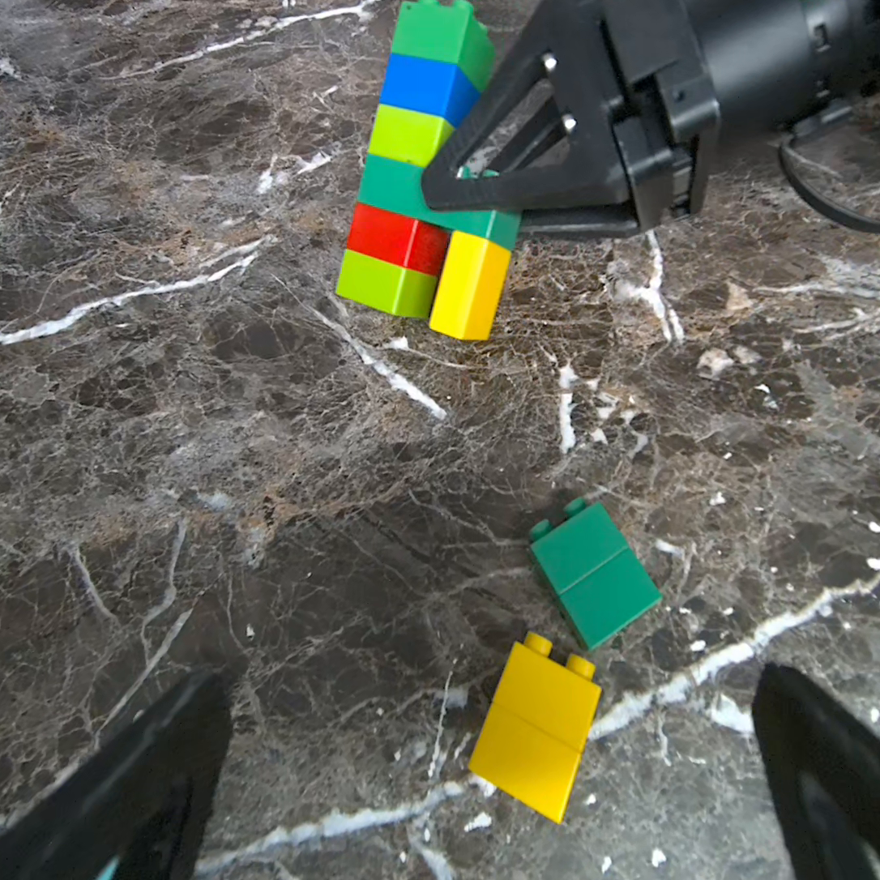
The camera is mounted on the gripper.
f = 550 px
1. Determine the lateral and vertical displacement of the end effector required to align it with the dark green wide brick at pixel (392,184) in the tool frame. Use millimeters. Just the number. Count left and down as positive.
37, -54
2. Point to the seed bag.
seed bag not found
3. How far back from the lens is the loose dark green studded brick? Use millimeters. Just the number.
196
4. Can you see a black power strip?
no
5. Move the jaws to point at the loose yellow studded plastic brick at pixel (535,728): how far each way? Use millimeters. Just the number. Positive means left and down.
-17, 85
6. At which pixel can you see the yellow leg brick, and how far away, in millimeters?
(470,286), 229 millimeters
